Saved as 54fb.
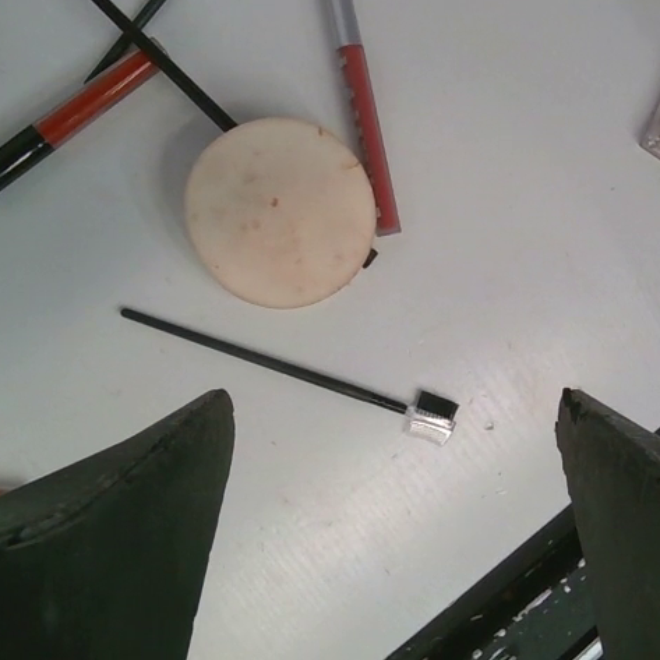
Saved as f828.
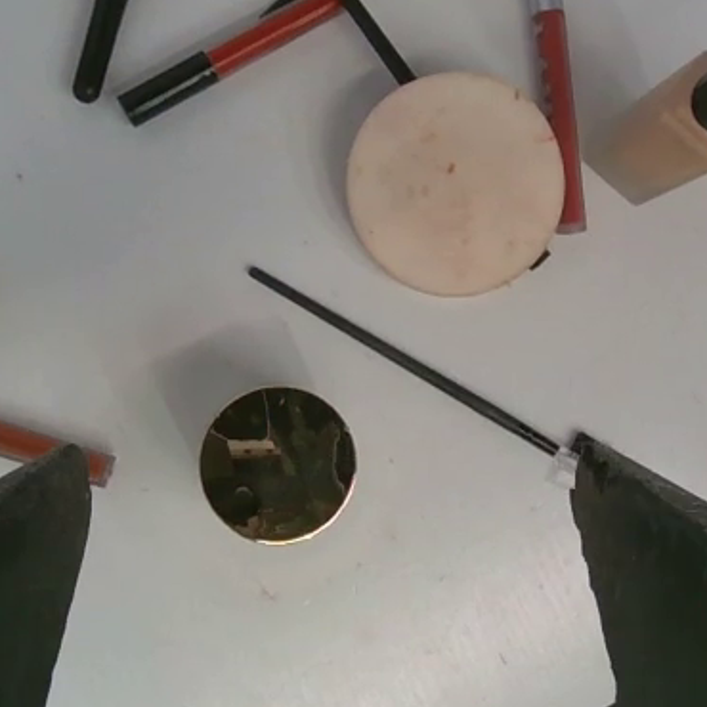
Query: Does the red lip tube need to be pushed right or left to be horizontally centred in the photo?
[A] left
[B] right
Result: [B]
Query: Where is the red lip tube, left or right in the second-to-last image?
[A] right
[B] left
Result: [B]
